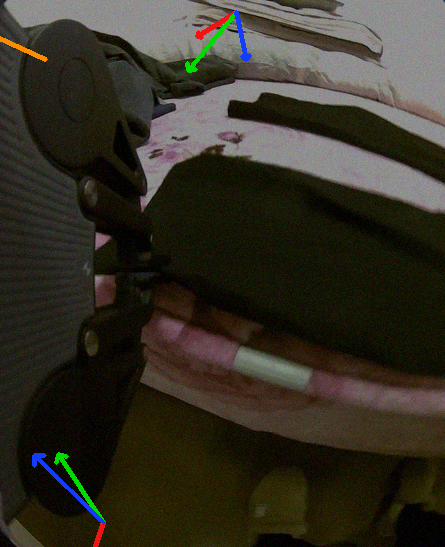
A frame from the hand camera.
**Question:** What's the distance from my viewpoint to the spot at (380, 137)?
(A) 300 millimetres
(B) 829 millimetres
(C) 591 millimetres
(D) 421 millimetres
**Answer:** A

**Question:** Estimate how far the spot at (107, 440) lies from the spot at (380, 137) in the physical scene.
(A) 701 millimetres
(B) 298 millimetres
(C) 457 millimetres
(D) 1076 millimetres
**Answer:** C

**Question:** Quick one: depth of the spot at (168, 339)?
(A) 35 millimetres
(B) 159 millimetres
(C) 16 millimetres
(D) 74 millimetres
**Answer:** B

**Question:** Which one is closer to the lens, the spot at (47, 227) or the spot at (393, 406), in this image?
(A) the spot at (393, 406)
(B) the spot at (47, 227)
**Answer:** B

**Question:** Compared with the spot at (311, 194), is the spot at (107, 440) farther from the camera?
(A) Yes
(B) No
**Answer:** B

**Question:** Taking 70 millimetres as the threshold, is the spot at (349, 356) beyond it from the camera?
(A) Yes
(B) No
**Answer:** A

